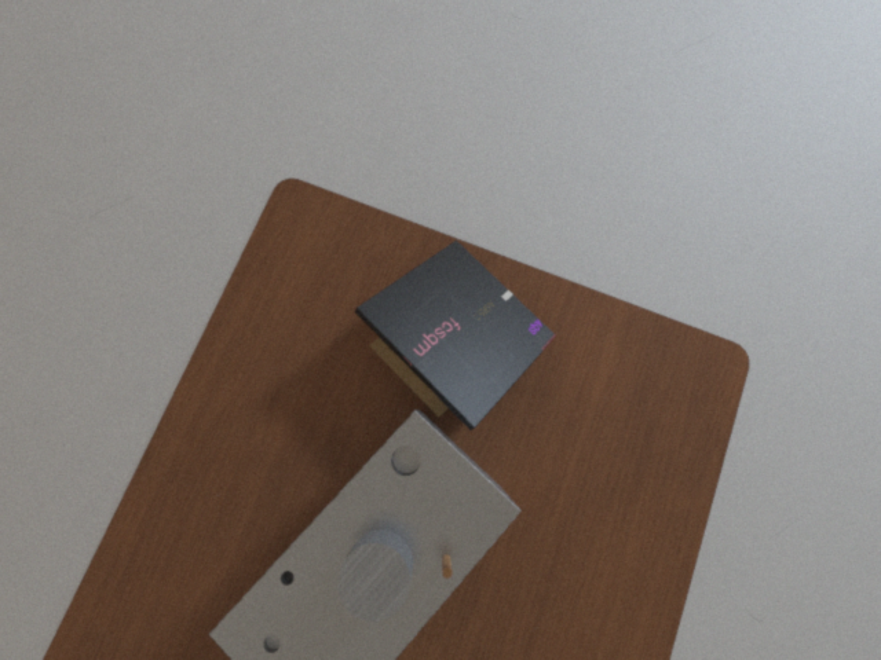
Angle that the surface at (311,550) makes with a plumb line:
90 degrees
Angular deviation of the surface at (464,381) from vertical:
61 degrees
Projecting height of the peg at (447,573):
1.9 cm
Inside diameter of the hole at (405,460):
1.4 cm
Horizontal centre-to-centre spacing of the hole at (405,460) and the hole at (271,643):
10.0 cm
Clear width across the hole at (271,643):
0.8 cm
